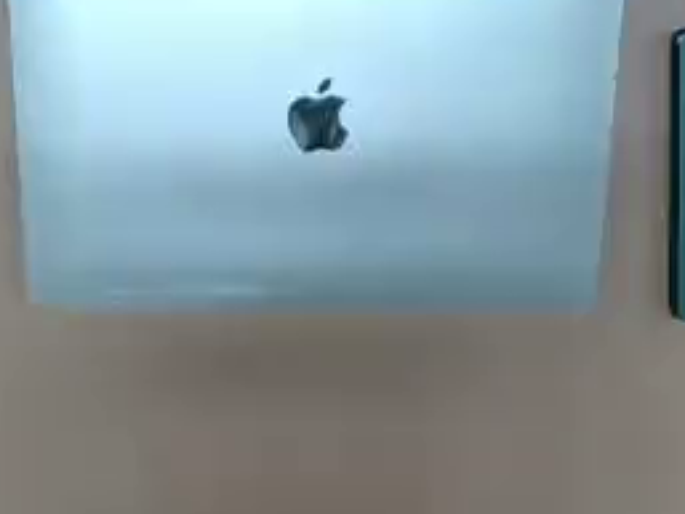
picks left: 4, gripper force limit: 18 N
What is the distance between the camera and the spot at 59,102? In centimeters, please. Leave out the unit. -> 52.3
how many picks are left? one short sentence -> There are 4 picks left.
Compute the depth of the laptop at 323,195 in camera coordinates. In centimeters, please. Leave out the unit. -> 54.1
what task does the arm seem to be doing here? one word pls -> Unclear
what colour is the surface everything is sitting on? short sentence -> The surface is a dull greyish brown.
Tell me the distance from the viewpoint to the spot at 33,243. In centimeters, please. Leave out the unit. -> 54.1
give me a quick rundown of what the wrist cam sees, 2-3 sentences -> A closed silver laptop with a dark Apple logo on its lid lies on a plain brownish surface. Part of a dark-edged object shows at the right edge of the frame. The area below the laptop is empty and the image is a bit blurry.
